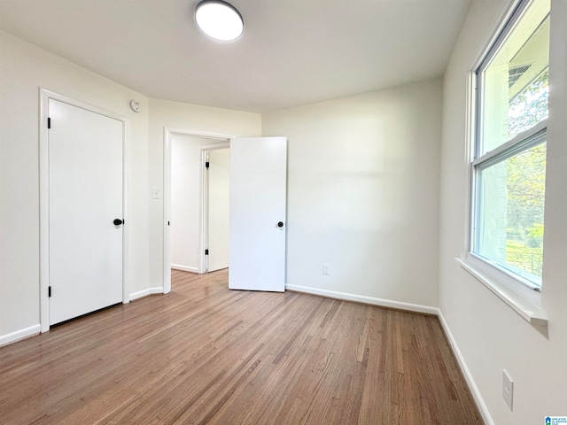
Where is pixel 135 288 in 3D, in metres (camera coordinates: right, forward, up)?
(-1.75, 2.81, -0.89)

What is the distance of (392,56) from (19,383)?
353 cm

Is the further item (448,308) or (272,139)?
(272,139)

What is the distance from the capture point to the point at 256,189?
3.12 m

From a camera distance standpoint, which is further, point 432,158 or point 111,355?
point 432,158

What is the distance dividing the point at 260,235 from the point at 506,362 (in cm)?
249

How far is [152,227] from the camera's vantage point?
295cm

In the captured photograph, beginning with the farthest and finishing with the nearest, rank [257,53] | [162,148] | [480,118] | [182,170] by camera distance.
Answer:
[182,170] → [162,148] → [257,53] → [480,118]

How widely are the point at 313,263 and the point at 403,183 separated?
55.4 inches

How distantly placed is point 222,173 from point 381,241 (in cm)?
281

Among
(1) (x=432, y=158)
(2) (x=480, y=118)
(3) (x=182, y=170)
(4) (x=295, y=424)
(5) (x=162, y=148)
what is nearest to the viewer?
(4) (x=295, y=424)

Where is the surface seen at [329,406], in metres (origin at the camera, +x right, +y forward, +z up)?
(0.25, 1.31, -1.07)

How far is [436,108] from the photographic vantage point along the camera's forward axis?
7.86 ft

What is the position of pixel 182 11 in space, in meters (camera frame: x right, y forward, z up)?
(-0.67, 1.56, 1.32)

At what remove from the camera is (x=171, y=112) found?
2.97 meters

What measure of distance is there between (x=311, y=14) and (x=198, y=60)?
1075 millimetres

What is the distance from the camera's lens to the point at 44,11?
158 cm

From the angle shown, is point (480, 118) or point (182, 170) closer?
point (480, 118)

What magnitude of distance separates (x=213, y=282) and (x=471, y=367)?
9.65ft

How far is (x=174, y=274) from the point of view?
3.89 metres

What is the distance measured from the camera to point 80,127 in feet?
7.45

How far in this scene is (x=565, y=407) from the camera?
69cm

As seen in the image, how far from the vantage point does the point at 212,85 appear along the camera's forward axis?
2.54 meters
